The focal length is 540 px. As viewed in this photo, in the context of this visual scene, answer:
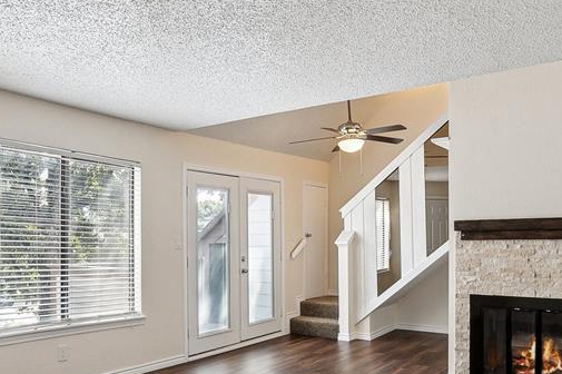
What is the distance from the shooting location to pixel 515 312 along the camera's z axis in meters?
4.42

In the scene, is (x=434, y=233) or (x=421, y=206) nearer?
(x=421, y=206)

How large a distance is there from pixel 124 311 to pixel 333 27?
3296 mm

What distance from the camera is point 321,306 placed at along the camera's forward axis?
23.9ft

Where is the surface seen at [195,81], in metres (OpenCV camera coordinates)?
(-0.62, -0.73, 3.90)

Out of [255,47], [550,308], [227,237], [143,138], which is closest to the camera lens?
[255,47]

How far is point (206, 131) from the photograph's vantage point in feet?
19.7

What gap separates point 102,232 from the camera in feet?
15.5

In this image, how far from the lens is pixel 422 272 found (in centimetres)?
585

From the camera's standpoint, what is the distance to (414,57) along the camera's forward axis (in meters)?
3.53

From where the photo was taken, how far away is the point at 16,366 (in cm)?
396

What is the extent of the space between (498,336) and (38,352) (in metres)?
3.80

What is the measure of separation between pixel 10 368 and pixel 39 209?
1283mm

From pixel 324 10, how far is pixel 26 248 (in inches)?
115

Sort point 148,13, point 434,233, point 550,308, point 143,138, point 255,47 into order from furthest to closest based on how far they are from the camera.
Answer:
point 434,233 > point 143,138 > point 550,308 > point 255,47 > point 148,13

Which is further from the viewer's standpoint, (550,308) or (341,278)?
(341,278)

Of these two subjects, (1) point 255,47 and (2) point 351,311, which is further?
(2) point 351,311

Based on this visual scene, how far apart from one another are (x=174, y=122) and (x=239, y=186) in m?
1.59

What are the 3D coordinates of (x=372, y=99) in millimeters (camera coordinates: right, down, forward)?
(1255, -1193, 7885)

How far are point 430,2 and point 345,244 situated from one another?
4.23 meters

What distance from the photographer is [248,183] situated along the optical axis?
6.68 meters

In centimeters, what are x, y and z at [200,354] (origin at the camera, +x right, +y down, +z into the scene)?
(-89, 185, 568)

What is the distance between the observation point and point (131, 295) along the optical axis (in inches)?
197
